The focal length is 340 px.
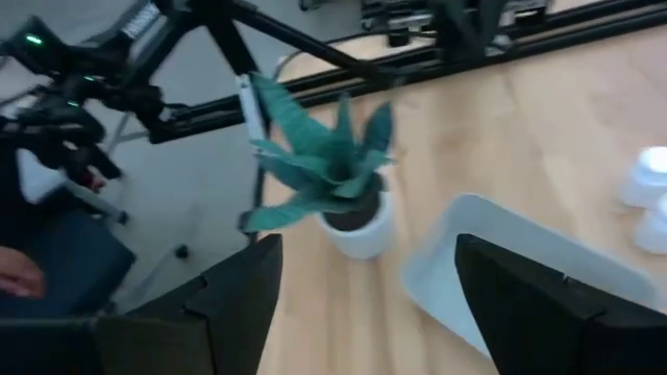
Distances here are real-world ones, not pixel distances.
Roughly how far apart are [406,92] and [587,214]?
0.339 meters

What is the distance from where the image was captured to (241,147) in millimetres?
1851

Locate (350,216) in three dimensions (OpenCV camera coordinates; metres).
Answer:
(0.020, 0.034, 0.416)

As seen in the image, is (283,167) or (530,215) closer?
(283,167)

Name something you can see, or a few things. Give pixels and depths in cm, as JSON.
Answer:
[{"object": "basket", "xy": [440, 266], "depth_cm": 42.3}]

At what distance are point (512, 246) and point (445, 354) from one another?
0.144 metres

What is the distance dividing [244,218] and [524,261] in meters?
0.237

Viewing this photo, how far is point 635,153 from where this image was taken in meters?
0.433

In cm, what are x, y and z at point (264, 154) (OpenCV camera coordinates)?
(-6.7, -3.3, 32.2)

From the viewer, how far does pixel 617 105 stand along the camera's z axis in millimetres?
477

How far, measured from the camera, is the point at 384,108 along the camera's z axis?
0.328 m

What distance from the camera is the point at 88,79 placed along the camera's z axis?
0.565 m

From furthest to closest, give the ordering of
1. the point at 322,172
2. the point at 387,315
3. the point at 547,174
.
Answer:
the point at 547,174 → the point at 387,315 → the point at 322,172

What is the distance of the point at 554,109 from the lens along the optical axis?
0.502m

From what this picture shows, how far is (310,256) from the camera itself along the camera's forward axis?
483 millimetres

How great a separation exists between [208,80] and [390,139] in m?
1.962

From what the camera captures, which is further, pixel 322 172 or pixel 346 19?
pixel 346 19

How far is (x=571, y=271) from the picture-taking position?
0.343 metres
